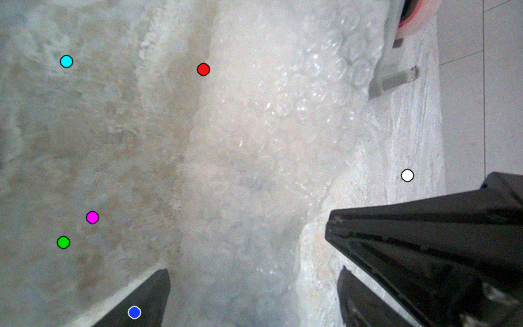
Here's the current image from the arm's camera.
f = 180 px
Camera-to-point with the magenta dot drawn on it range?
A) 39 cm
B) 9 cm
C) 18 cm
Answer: B
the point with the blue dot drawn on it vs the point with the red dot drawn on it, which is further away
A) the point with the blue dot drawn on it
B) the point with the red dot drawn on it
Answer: B
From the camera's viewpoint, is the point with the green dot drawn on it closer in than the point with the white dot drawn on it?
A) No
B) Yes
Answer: B
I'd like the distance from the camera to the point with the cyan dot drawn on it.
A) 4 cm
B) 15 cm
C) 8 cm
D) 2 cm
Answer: C
